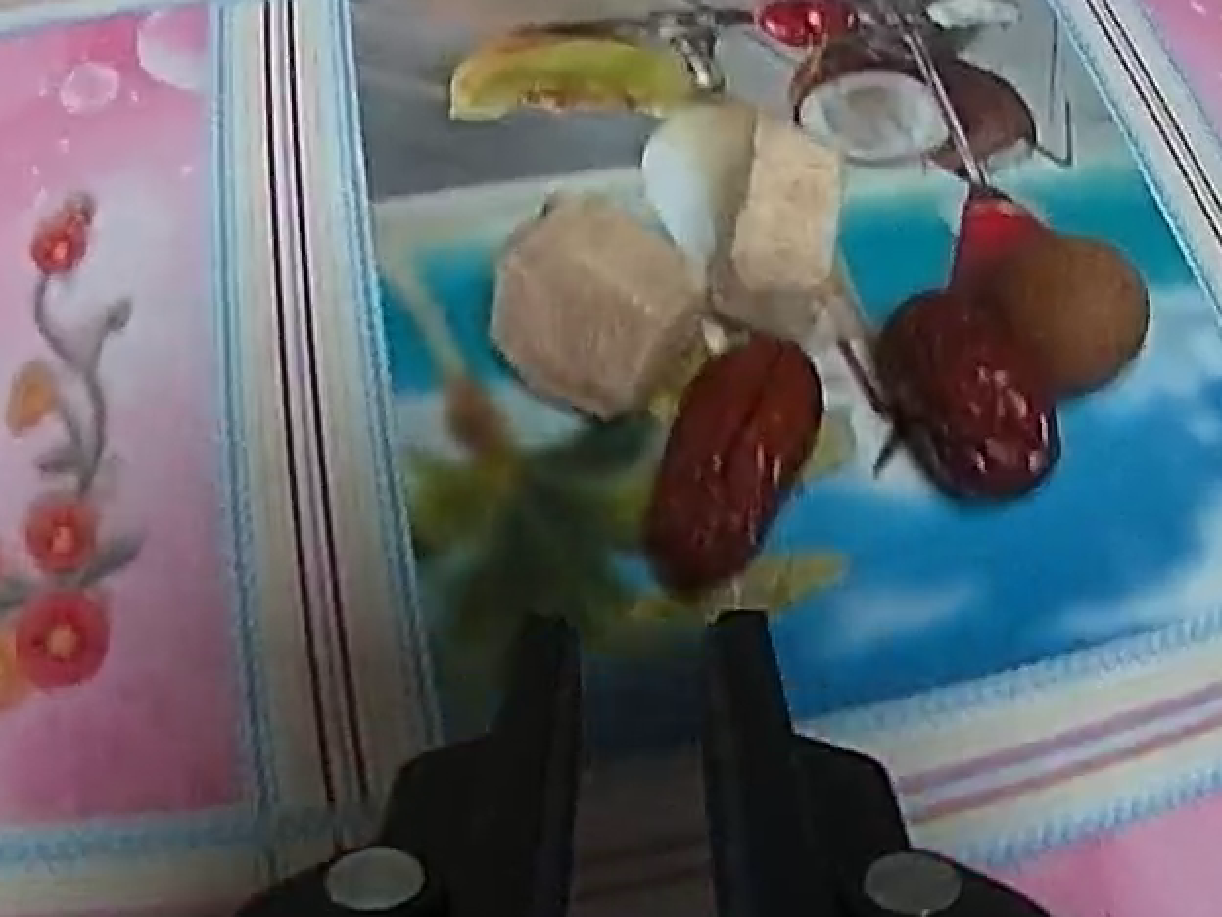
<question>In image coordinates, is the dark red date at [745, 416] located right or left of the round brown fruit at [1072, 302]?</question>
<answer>left</answer>
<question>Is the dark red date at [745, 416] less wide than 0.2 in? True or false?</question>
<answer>false</answer>
